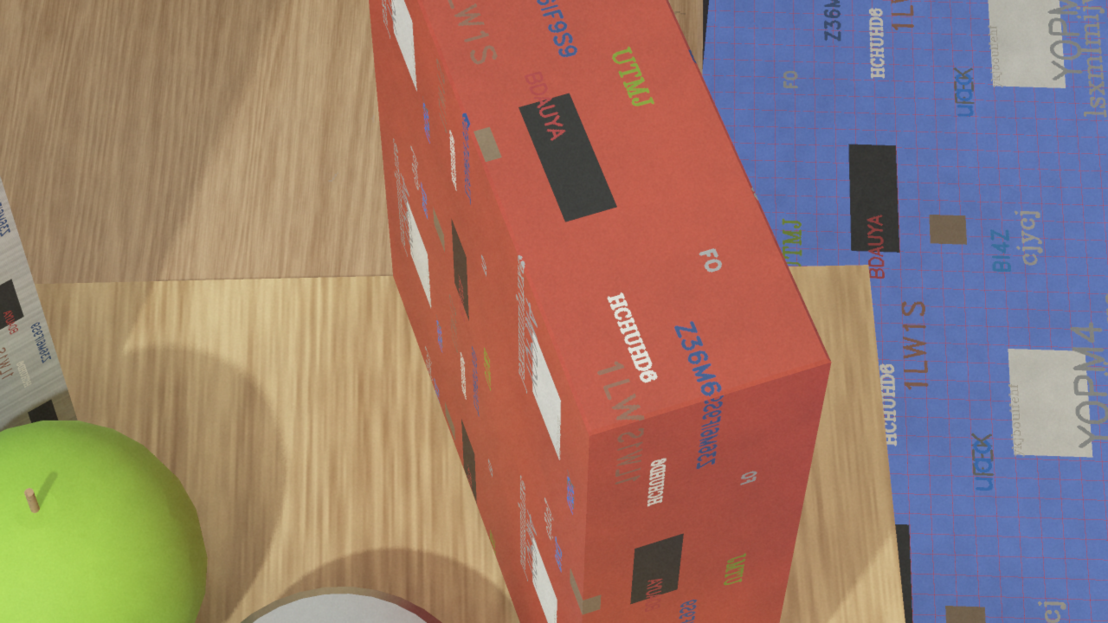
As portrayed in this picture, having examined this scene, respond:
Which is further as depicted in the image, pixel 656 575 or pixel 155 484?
pixel 155 484

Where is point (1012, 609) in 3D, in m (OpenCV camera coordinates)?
(0.258, 0.168, 1.524)

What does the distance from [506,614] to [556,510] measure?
0.460 ft

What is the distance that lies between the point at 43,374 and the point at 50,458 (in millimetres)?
51

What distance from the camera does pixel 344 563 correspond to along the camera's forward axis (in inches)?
31.85

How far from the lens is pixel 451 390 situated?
799 mm

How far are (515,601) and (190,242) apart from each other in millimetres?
166

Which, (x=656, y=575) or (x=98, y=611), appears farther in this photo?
(x=98, y=611)

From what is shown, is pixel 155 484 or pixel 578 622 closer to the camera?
pixel 578 622

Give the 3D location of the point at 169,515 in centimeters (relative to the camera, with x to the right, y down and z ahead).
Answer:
(-10.6, 5.6, 74.7)

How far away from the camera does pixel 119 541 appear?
2.405ft

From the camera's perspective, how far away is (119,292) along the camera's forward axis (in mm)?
855

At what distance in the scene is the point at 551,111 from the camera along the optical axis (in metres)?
0.632

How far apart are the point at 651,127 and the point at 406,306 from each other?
0.231 meters

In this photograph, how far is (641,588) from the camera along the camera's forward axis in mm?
674

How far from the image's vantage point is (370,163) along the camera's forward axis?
2.893ft

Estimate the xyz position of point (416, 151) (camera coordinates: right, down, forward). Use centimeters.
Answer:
(-3.7, -4.3, 72.4)

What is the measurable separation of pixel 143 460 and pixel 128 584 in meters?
0.039

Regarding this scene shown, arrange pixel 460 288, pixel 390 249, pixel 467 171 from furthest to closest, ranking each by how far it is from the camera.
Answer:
pixel 390 249 → pixel 460 288 → pixel 467 171

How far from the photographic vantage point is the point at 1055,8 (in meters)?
1.732

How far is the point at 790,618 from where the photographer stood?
2.629 ft

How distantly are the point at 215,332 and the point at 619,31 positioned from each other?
0.249 meters

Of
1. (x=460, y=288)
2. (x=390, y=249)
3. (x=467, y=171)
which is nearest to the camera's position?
(x=467, y=171)
